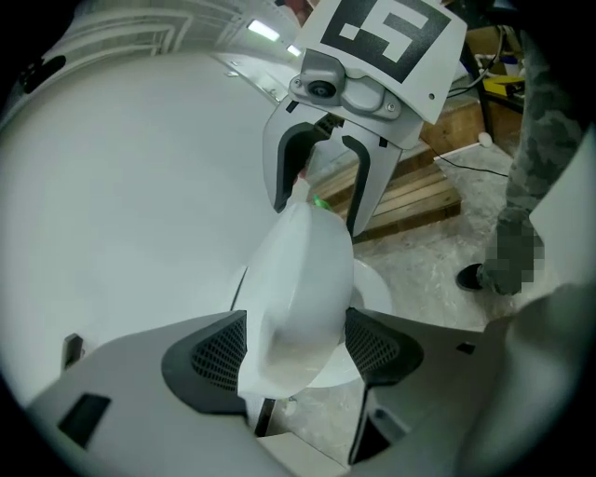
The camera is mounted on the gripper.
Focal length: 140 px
Q1. Is the distance from the camera to the point at (389, 166) smaller than the distance from the camera to the point at (328, 200)? Reply YES or NO.
A1. YES

Q2. Estimate the camera's range to the point at (225, 169). Use metres.
A2. 0.800m

Q3. Report the depth value at the point at (360, 240). Use metres.
A3. 0.865m

Q4. Find the distance between the point at (392, 249) and the camera. Use metres.
A4. 0.697m

